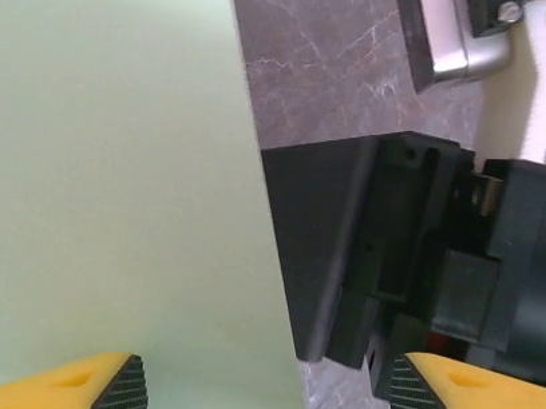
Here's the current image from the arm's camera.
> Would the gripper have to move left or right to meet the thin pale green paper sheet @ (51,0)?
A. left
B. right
A. left
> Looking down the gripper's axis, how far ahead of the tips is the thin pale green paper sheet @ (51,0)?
1.9 centimetres
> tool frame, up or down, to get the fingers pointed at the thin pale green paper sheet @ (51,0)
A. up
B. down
A. up
